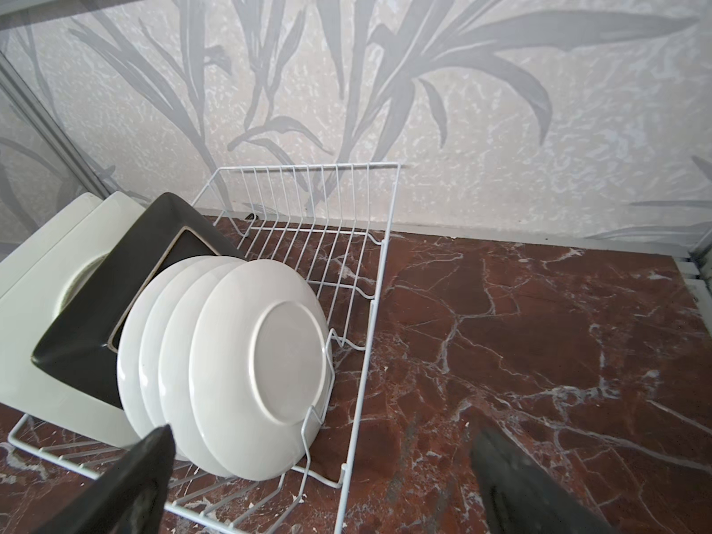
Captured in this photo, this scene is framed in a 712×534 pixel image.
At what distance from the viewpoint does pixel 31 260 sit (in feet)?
0.831

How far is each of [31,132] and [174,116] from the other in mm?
377

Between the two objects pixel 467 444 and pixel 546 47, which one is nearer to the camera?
pixel 467 444

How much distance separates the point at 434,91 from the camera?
0.427 m

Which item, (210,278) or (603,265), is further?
(603,265)

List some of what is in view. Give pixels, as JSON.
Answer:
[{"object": "white wire dish rack", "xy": [309, 195]}]

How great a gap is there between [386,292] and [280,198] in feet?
1.004

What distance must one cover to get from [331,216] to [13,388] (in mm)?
500

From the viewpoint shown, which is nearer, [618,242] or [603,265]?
[603,265]

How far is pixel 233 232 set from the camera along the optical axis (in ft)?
1.951

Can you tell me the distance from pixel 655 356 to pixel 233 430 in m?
0.459

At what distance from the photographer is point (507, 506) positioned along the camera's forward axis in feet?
0.272

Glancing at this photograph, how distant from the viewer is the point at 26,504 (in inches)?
12.26

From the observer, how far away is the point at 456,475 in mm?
317

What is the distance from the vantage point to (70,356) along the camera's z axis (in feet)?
0.696

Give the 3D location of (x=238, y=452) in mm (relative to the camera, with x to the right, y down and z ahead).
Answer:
(-99, 144, 239)

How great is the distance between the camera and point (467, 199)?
1.734ft

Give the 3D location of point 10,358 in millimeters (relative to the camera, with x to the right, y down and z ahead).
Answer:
(-288, 71, 215)
